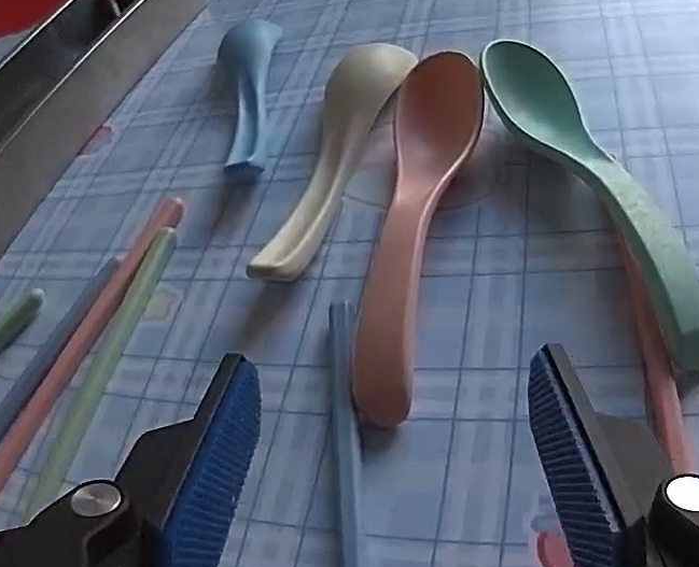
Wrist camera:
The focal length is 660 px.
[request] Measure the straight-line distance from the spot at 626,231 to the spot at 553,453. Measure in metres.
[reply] ~0.097 m
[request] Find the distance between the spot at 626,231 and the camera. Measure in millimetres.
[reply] ~174 mm
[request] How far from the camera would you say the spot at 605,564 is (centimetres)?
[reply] ~7.2 cm
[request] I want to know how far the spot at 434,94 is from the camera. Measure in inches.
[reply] ~9.5 in
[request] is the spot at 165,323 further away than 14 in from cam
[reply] no
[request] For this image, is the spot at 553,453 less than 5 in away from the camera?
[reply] yes
